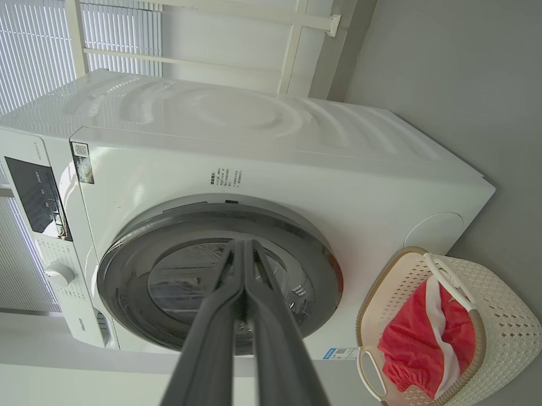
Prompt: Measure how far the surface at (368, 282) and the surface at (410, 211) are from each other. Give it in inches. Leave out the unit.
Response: 7.2

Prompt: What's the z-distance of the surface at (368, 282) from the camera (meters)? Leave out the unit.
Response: 0.594

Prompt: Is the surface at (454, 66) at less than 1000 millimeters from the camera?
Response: yes

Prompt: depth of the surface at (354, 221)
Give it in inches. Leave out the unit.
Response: 19.4

